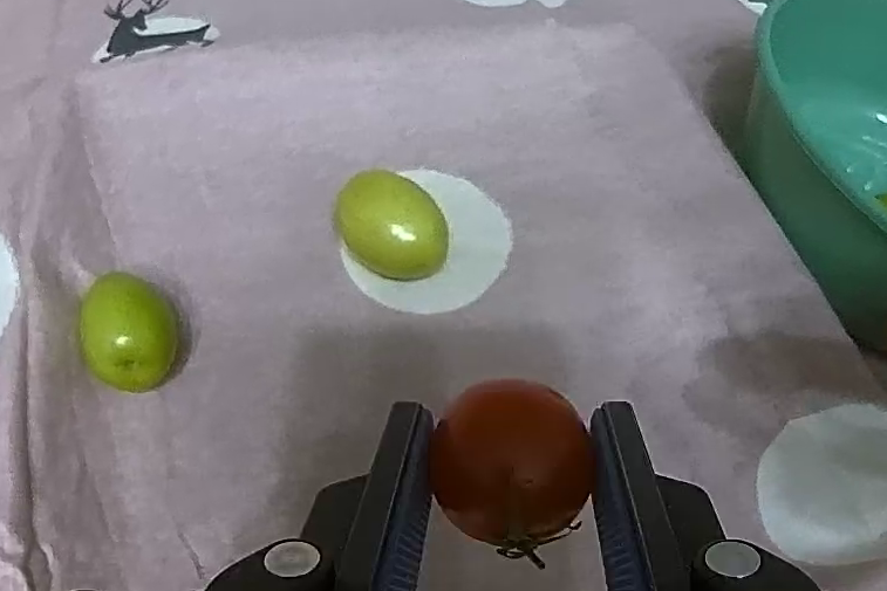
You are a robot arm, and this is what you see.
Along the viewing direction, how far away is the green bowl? 0.37 metres.
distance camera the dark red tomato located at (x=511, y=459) 0.11 metres.
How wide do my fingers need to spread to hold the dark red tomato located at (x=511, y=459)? 0.03 metres.
